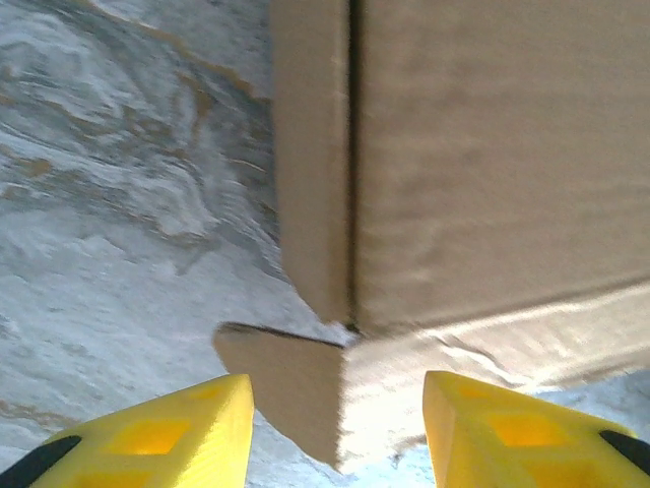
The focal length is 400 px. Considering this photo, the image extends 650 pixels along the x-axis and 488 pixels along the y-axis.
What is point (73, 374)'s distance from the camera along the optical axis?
136 millimetres

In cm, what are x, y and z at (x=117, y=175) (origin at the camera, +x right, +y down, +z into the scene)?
(-6.5, -2.1, 12.1)

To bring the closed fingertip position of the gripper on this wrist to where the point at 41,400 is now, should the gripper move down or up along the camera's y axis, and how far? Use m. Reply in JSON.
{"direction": "down", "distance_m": 0.018}

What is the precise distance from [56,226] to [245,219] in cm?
5.7

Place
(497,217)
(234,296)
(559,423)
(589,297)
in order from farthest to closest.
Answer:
(234,296) > (589,297) > (497,217) > (559,423)

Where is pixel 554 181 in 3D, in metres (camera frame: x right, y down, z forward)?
(0.058, -0.016, 0.102)

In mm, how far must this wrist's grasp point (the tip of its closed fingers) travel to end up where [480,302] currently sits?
44

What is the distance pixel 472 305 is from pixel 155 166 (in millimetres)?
102

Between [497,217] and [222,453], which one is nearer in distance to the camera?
[222,453]

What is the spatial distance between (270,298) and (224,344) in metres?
0.023

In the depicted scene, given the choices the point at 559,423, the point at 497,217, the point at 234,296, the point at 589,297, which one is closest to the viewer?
the point at 559,423

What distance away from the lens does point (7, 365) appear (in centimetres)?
12.8

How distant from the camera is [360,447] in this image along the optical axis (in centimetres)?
11.1

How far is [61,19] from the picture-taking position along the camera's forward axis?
10.5 cm

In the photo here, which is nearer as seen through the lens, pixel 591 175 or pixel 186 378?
pixel 591 175

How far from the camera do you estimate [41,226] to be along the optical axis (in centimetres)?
11.8

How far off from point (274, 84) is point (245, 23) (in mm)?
20

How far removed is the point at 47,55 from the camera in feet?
0.348

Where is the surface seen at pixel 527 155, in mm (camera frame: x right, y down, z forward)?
(48, -22, 96)

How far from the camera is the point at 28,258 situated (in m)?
0.120

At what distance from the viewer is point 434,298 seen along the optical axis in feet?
0.318

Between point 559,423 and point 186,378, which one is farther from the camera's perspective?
point 186,378

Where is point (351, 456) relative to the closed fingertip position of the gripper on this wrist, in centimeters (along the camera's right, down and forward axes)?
(0.5, 2.5, 1.8)

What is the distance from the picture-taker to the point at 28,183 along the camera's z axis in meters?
0.114

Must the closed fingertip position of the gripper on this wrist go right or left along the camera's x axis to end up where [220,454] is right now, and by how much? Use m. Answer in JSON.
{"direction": "left", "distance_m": 0.021}

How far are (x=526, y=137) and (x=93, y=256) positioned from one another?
130 mm

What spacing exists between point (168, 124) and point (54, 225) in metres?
0.046
